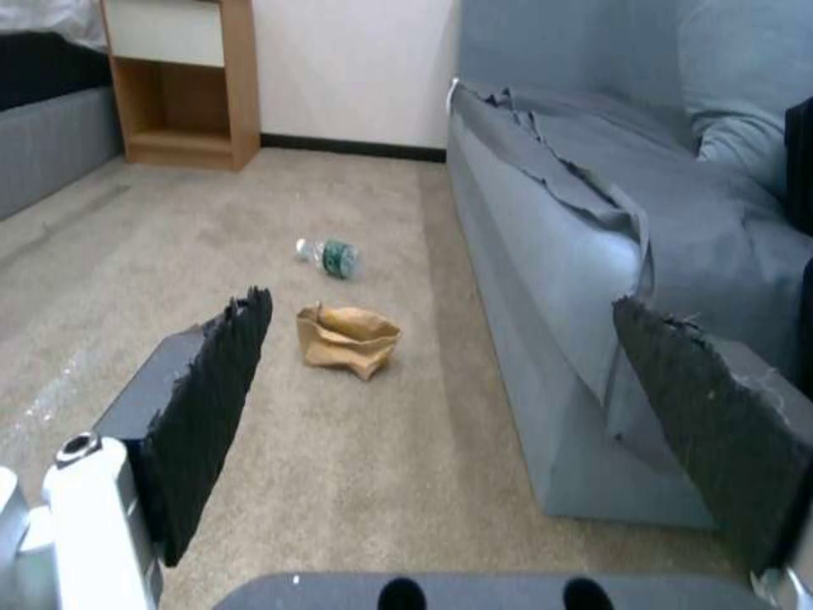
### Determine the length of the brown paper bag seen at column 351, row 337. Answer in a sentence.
The overall length of the brown paper bag seen at column 351, row 337 works out to 17.0 centimeters.

